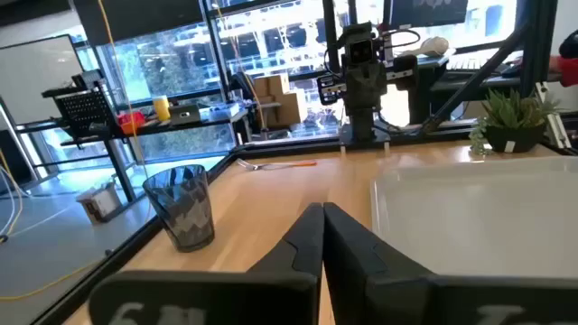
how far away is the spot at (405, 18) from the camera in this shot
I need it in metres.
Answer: 1.03
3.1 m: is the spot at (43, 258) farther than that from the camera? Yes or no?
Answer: No.
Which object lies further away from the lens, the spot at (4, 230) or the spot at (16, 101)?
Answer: spot at (16, 101)
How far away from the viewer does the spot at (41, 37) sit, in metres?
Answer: 3.45
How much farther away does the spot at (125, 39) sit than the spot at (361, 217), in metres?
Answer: 2.92
